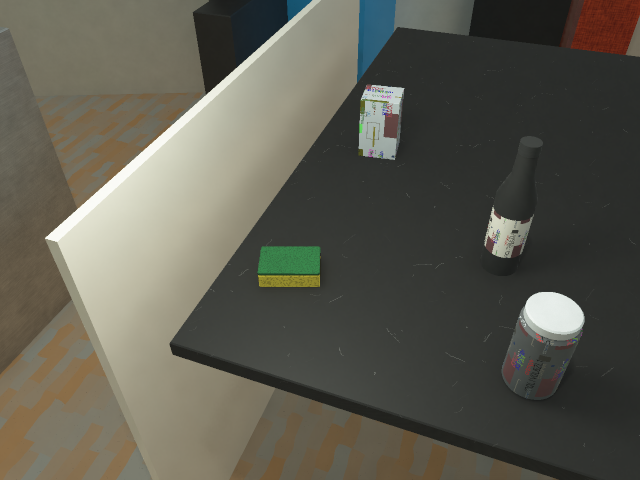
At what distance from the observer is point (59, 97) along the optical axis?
10.903 feet

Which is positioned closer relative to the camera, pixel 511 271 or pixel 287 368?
pixel 287 368

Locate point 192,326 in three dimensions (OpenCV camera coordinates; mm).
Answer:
(-189, 128, 831)

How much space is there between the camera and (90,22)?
10.048ft

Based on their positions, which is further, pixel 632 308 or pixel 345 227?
pixel 345 227

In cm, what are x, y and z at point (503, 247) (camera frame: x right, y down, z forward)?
(28.2, 1.2, 86.3)

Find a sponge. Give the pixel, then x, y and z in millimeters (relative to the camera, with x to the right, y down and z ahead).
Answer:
(289,267), at (-48, 43, 876)

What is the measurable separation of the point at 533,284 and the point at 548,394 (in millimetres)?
215

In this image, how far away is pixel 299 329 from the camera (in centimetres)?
82.5

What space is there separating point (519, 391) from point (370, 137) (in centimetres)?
59.7

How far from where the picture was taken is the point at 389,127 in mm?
1112

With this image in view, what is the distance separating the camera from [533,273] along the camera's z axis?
2.971ft

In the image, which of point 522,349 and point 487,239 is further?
point 487,239

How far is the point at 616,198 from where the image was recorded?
3.450 feet

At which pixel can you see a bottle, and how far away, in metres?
[512,212], 0.819 metres

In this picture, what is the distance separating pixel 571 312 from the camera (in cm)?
66.3

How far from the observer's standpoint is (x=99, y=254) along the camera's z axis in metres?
0.81

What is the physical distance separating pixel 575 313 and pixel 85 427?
1.53 m

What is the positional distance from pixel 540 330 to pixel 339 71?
1213mm
